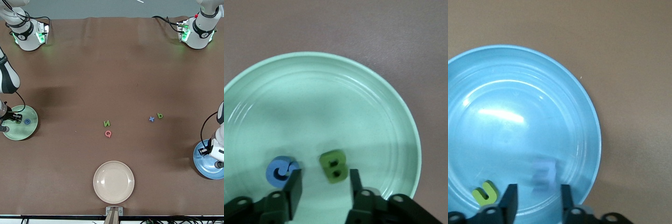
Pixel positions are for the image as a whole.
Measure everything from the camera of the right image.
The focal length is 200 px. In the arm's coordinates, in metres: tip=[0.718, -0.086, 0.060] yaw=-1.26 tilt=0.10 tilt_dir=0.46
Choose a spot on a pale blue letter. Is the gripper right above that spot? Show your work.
Pale blue letter: at (543, 176)
Going straight down, the gripper lands at: (542, 184)
Error right in the picture ≈ 0.001 m
Error up in the picture ≈ 0.008 m
Picture right, in the arm's axes = (cos(yaw), sin(yaw)) = (cos(-1.26), sin(-1.26)) = (0.306, -0.952)
Picture up, in the arm's axes = (-sin(yaw), cos(yaw)) = (0.952, 0.306)
Move = error right · picture right + error up · picture up = 0.001 · (0.306, -0.952) + 0.008 · (0.952, 0.306) = (0.008, 0.001) m
Goal = tip + move = (0.718, -0.086) + (0.008, 0.001) = (0.726, -0.085) m
Distance to move = √(0.008² + 0.001²) = 0.008 m
Lined up (within 0.02 m)? 0.008 < 0.02, so yes
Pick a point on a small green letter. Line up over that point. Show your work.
Small green letter: at (484, 193)
Going straight down, the gripper lands at: (542, 184)
Error right in the picture ≈ -0.064 m
Error up in the picture ≈ -0.011 m
Picture right, in the arm's axes = (cos(yaw), sin(yaw)) = (cos(-1.26), sin(-1.26)) = (0.306, -0.952)
Picture up, in the arm's axes = (-sin(yaw), cos(yaw)) = (0.952, 0.306)
Move = error right · picture right + error up · picture up = -0.064 · (0.306, -0.952) + (-0.011) · (0.952, 0.306) = (-0.030, 0.058) m
Goal = tip + move = (0.718, -0.086) + (-0.030, 0.058) = (0.688, -0.028) m
Distance to move = √((-0.030)² + 0.058²) = 0.065 m
Lined up to begin with (within 0.02 m)? 0.065 ≥ 0.02, so no
